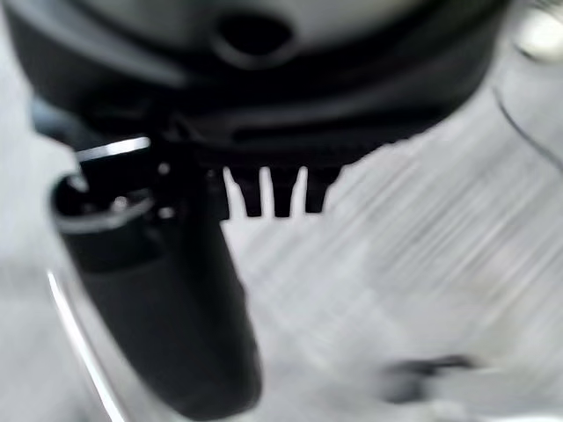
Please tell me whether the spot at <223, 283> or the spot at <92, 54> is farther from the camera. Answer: the spot at <223, 283>
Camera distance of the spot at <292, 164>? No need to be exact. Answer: 7 cm
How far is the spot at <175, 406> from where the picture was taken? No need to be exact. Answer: 7 cm
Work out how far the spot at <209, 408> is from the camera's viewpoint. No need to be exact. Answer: 8 cm
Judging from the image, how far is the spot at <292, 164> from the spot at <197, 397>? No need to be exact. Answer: 7 cm
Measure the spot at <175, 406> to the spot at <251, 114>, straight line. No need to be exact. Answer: 8 cm
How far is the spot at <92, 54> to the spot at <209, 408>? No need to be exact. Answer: 9 cm
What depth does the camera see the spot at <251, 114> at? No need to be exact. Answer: 5 cm
